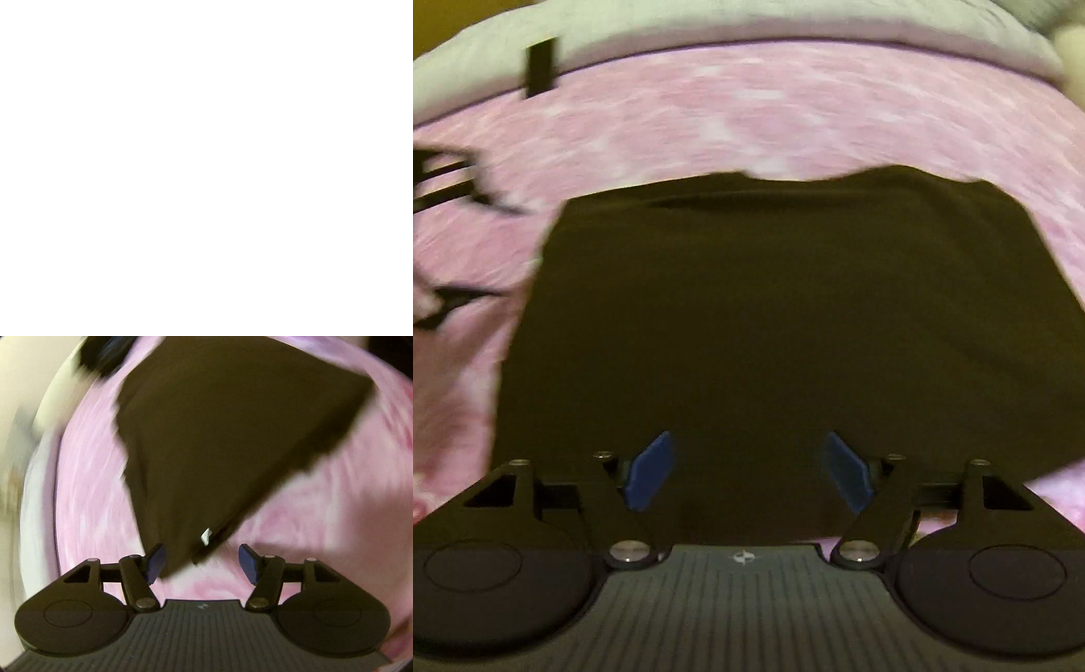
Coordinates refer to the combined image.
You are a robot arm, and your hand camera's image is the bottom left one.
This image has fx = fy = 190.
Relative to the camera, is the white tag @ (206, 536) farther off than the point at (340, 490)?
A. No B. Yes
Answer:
B
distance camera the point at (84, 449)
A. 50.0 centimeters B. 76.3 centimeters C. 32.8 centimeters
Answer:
A
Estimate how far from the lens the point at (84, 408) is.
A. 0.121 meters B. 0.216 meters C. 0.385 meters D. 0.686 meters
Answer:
D
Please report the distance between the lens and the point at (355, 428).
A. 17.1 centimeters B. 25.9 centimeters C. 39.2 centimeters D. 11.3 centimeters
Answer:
D
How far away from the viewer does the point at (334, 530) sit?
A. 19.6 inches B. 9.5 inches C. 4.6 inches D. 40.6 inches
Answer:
C
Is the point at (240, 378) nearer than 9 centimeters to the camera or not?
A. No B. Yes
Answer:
A
